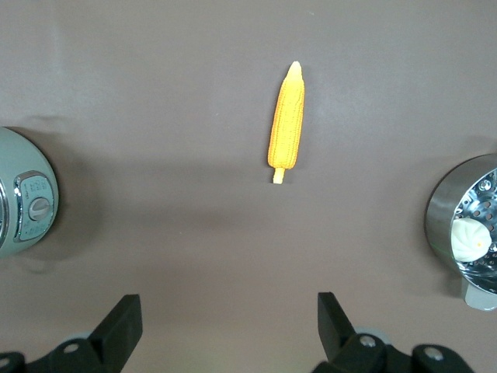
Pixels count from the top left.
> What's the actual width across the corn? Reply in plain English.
Around 2 inches, I'd say.
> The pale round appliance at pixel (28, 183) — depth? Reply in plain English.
It's about 20 inches away.
